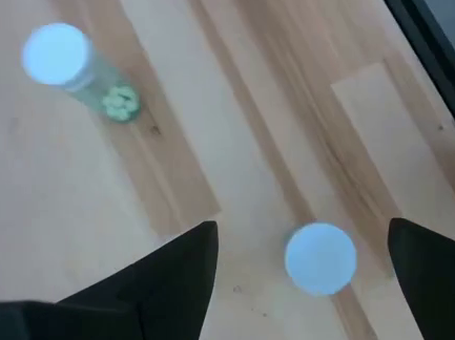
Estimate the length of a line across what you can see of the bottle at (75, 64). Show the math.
Actual size ≈ 6.2 cm
Opposite edges: (28, 40), (138, 96)
Apparent size = sqrt((138 - 28)^2 + (96 - 40)^2) = 123 px
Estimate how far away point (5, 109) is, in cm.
19.6
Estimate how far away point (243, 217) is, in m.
0.19
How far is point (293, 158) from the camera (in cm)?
19.2
